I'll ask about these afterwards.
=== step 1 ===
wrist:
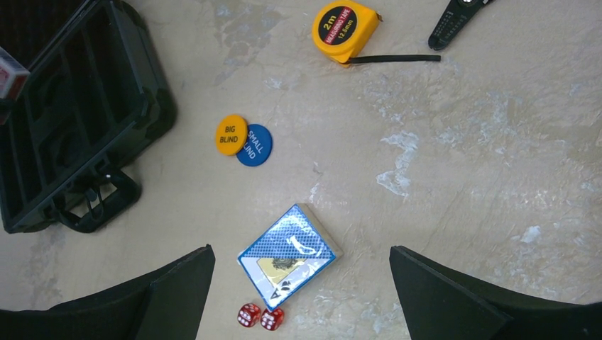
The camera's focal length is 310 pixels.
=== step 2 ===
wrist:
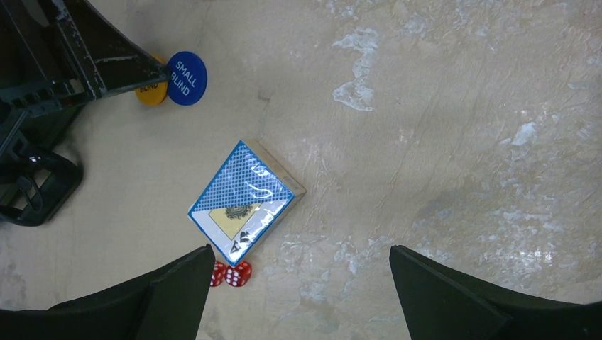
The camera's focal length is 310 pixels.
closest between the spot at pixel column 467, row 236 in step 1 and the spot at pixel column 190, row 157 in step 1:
the spot at pixel column 467, row 236 in step 1
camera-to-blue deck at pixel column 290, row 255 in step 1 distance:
299 millimeters
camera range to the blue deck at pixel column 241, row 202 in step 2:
253 millimeters
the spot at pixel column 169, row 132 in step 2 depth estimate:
302 millimeters
